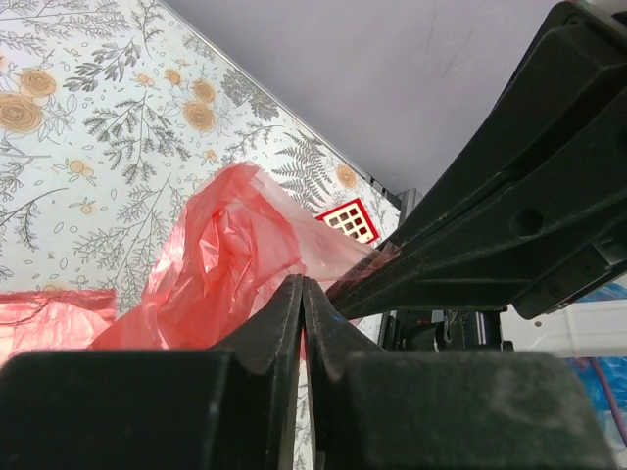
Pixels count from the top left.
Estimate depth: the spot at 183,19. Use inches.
20.1 inches
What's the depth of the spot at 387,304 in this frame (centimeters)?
15.5 centimeters
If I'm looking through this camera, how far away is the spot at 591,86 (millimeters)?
102 millimeters
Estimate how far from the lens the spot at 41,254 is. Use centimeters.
31.0 centimeters
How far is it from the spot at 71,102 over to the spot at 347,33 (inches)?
13.3 inches
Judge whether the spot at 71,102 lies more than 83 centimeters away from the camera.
No
